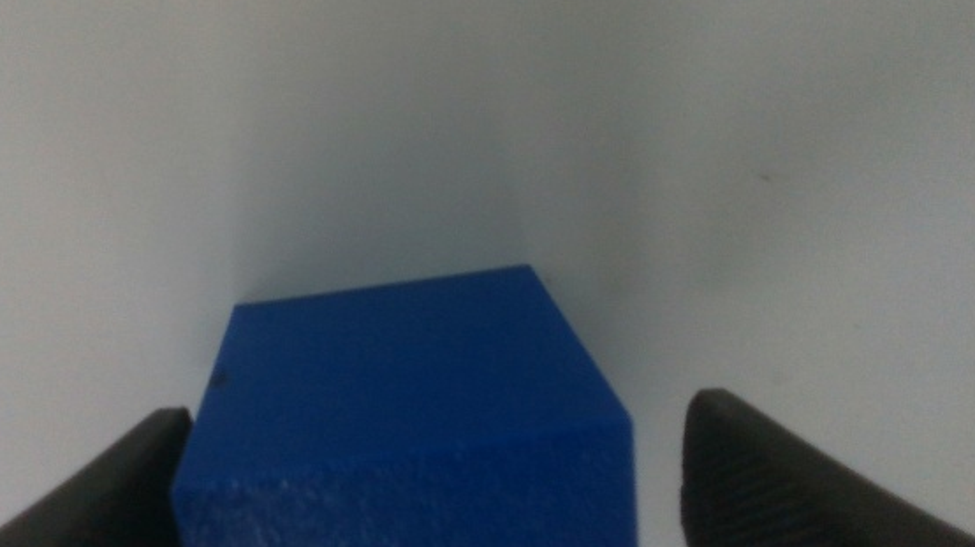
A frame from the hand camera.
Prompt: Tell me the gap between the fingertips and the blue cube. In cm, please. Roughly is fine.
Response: 3 centimetres.

